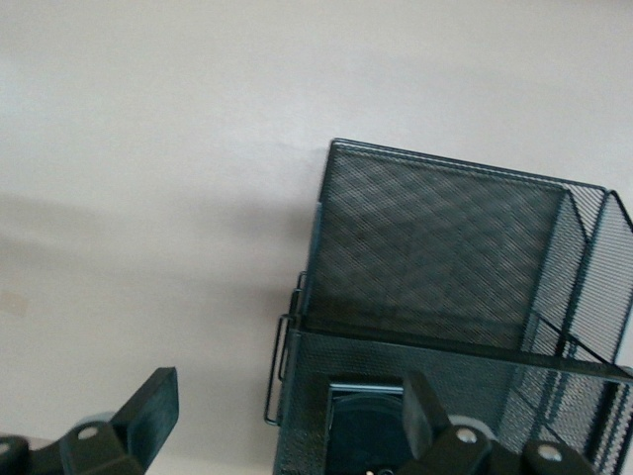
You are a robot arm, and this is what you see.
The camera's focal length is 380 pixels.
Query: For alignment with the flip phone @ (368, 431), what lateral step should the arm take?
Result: 48mm to the right
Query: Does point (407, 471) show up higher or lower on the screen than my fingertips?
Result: lower
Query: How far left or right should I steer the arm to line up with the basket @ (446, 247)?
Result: 146mm to the right
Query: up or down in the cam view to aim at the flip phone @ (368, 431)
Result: down
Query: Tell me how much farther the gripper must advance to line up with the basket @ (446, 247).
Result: 238mm
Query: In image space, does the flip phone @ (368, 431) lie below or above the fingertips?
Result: below
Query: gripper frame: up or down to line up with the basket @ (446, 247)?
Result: up
